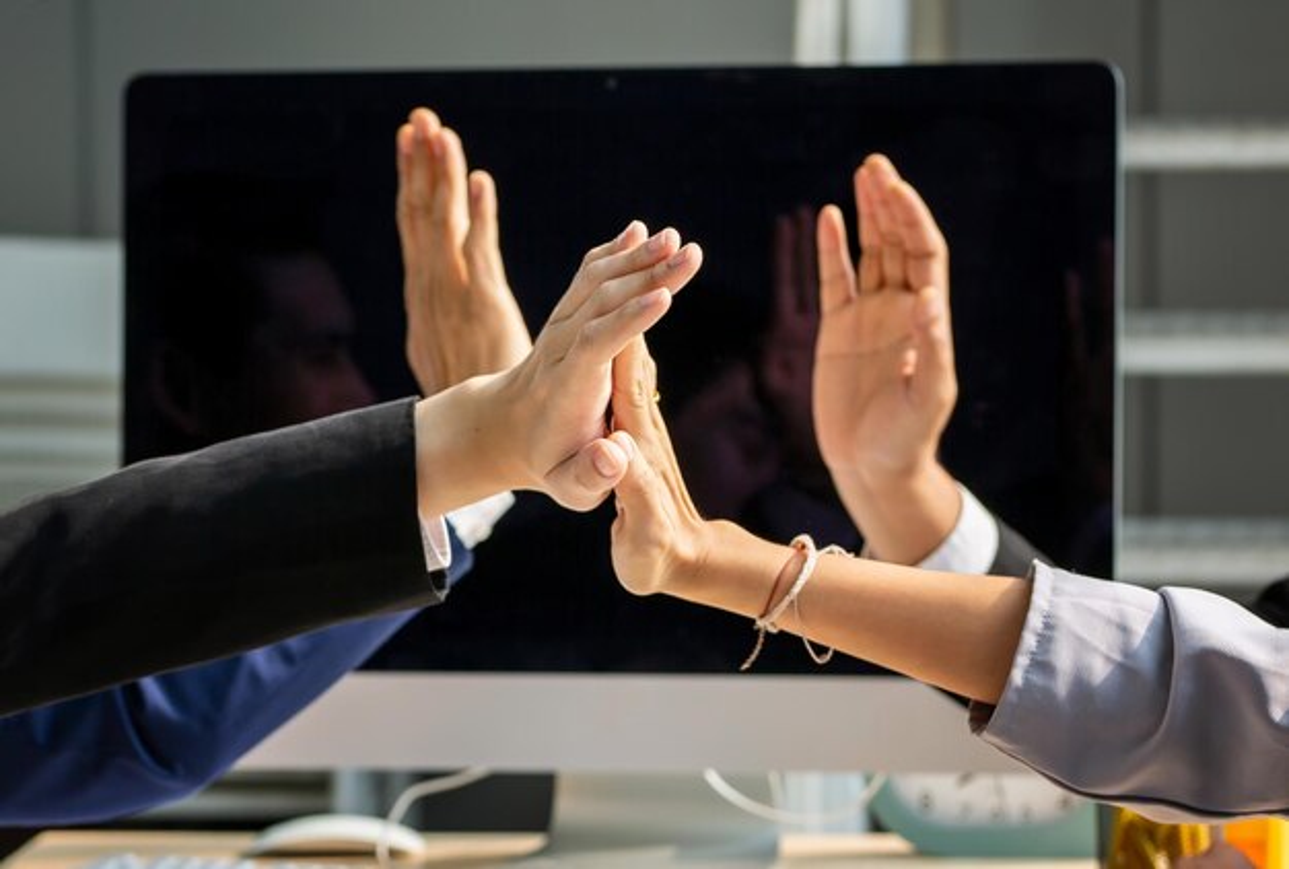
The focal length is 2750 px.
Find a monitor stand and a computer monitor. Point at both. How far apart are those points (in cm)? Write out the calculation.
Monitor stand: at (662, 818), depth ≈ 196.7 cm
Computer monitor: at (717, 336), depth ≈ 173.7 cm
Offset across the image ≈ 33.9 cm
Depth offset = 196.7 - 173.7 = 23.0 cm
Straight-line distance = √(offset across the image² + depth offset²) = √(33.9² + 23.0²) = 41.0 cm
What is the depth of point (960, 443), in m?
1.743
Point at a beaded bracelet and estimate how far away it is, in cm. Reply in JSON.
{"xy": [791, 602], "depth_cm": 128.7}
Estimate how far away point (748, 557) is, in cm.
130.5
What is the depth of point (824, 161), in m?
1.752
